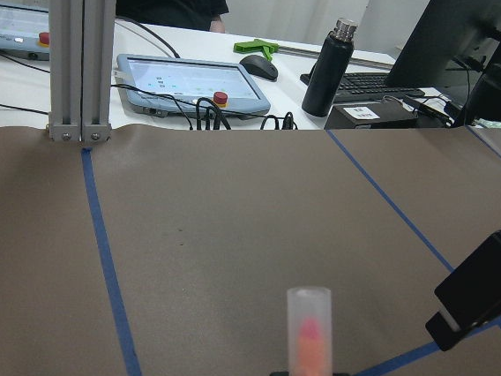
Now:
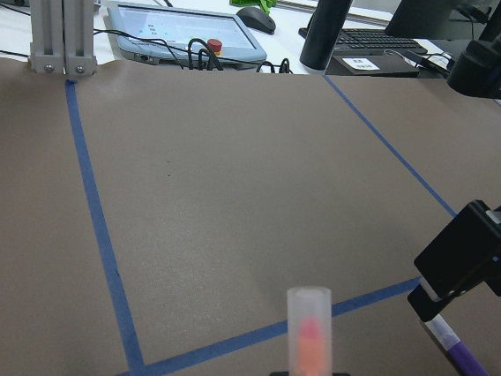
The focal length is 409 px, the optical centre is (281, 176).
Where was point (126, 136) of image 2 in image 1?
[139, 204]
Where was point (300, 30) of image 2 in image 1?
[301, 76]
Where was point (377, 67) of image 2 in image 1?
[377, 116]
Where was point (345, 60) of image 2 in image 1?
[346, 109]
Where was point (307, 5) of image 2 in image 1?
[307, 50]
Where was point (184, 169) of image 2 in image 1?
[195, 236]
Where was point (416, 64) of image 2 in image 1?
[414, 110]
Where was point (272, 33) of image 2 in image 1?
[274, 80]
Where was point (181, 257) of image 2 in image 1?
[193, 332]
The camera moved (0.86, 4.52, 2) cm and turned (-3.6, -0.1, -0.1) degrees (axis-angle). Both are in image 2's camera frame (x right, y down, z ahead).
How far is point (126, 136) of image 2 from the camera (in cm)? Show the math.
In image 1: (139, 204)
Lens distortion: small
Corrected for the turn = (139, 204) rotated by (3.6, 0.1, 0.1) degrees = (140, 178)
Disparity in y = 178 - 136 = 42 px
Pixels from centre = 178 - 176 = 2 px
Depth = (focal length · move down - pixels from centre · move ahead) / disparity = (409 · 4.52 - 2 · 2) / 42 = (1848.68 - 4) / 42 = 1844.68 / 42 = 43.9 cm
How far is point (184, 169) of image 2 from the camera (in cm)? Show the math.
In image 1: (195, 236)
Lens distortion: small
Corrected for the turn = (195, 236) rotated by (3.6, 0.1, 0.1) degrees = (196, 210)
Disparity in y = 210 - 169 = 41 px
Pixels from centre = 210 - 176 = 34 px
Depth = (focal length · move down - pixels from centre · move ahead) / disparity = (409 · 4.52 - 34 · 2) / 41 = (1848.68 - 68) / 41 = 1780.68 / 41 = 43.4 cm
